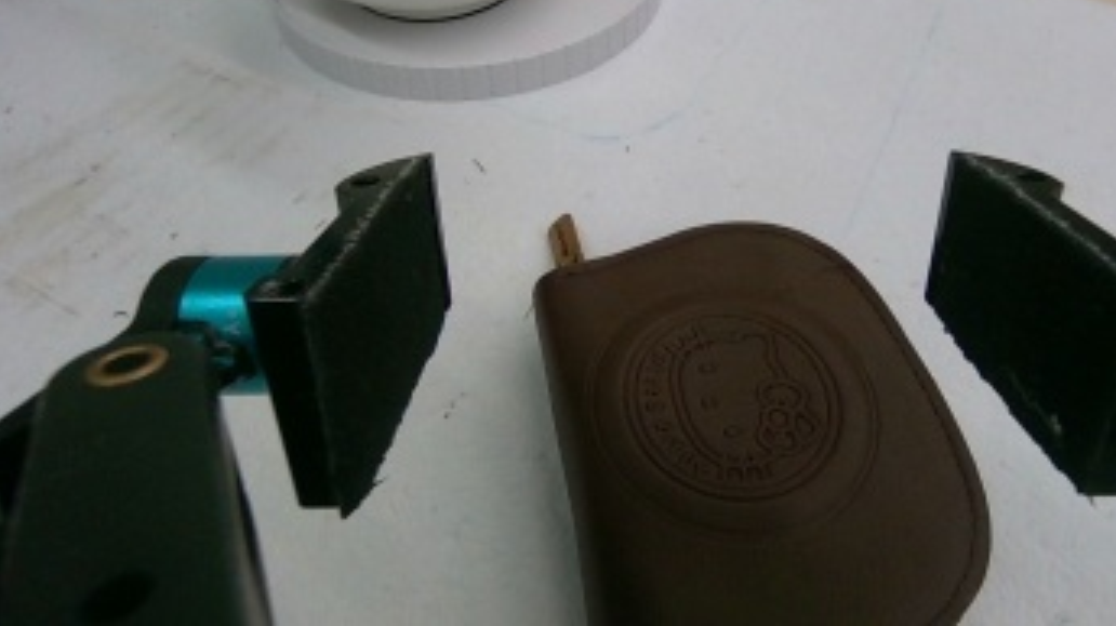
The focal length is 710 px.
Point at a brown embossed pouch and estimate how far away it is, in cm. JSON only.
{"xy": [776, 501], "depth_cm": 13.7}
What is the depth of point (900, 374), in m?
0.156
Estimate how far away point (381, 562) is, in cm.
15.4
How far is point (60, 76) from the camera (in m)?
0.266
